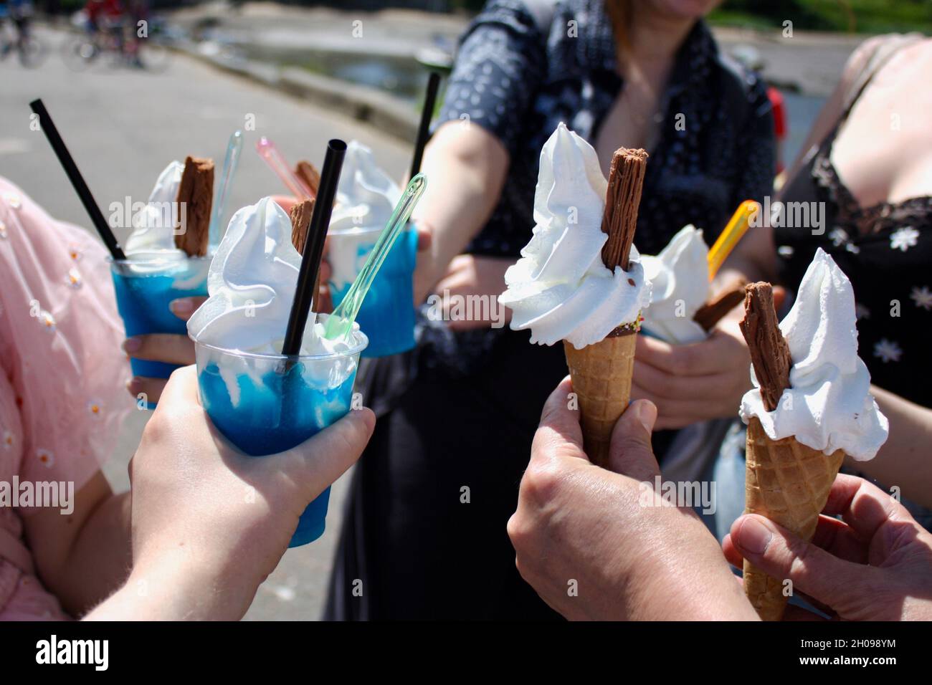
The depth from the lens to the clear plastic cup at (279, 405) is 56 centimeters.
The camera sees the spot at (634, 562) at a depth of 55 centimeters.
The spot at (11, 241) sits 70 centimeters from the camera.
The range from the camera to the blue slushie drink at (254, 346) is 57 centimeters.
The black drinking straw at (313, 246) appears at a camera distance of 54 centimeters.
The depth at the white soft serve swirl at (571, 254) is 60 centimeters.
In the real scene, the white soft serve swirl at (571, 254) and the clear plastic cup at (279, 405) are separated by 17 centimeters, point to point.
